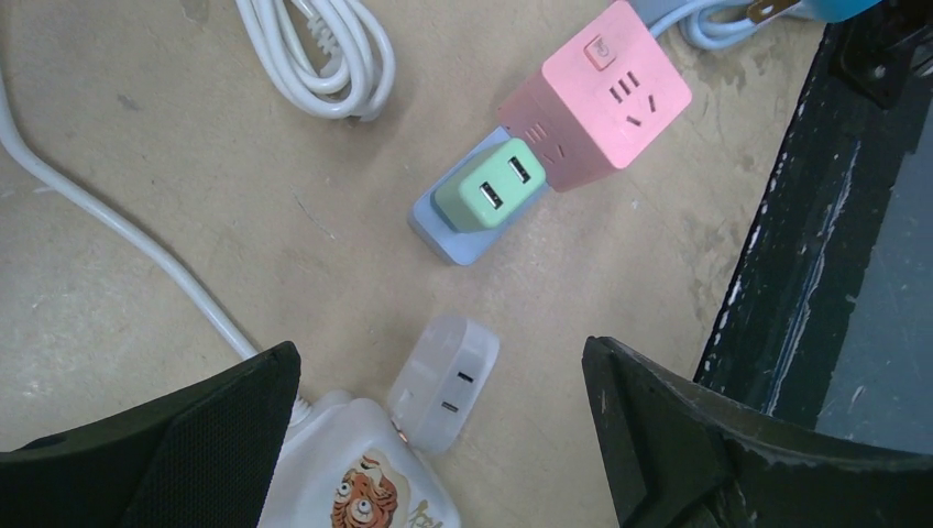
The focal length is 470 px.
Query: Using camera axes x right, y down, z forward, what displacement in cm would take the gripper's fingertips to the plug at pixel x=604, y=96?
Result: (6.6, -10.0, 6.1)
